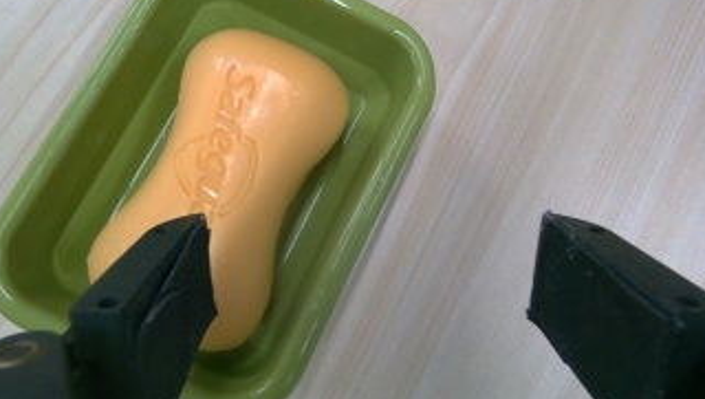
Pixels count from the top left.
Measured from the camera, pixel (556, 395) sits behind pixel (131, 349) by 109 millimetres.
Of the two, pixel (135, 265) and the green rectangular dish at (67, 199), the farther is the green rectangular dish at (67, 199).
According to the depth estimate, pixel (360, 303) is 167 millimetres from the camera.
